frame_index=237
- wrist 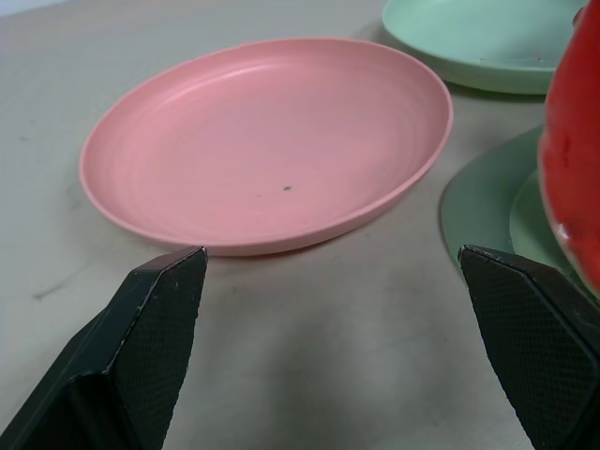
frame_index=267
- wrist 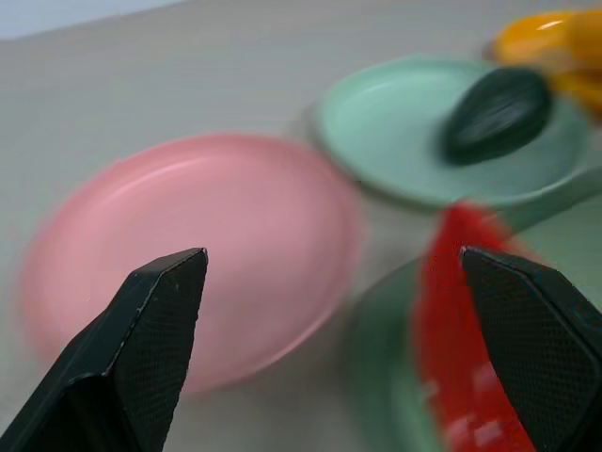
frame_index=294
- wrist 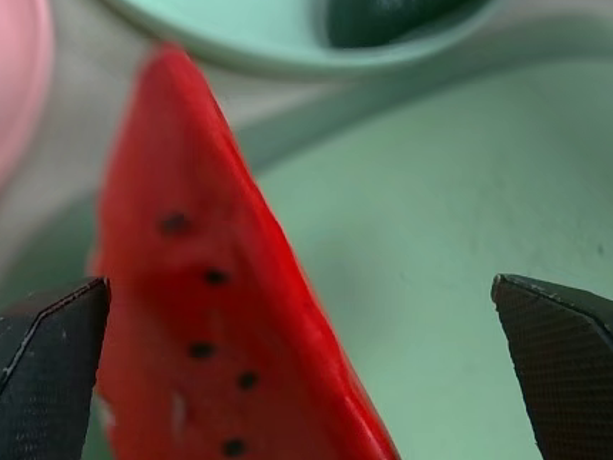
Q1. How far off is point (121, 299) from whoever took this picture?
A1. It's about 10.9cm away.

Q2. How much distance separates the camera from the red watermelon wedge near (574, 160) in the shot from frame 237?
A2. I'd estimate 12.1cm.

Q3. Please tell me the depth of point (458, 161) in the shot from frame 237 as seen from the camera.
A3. Maybe 18.9cm.

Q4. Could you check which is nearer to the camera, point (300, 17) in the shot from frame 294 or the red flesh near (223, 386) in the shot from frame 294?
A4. That would be the red flesh near (223, 386) in the shot from frame 294.

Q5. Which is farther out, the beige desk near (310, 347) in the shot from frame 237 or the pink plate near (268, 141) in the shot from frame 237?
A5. It's the pink plate.

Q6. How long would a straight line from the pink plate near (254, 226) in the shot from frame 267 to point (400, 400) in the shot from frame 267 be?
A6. Roughly 13.5cm in a straight line.

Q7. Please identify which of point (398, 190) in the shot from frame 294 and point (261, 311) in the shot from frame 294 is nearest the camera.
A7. Point (261, 311) in the shot from frame 294 is closest.

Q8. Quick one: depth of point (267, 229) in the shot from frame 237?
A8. Approximately 17.1cm.

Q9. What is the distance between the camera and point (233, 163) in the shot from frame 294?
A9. The depth is 9.6cm.

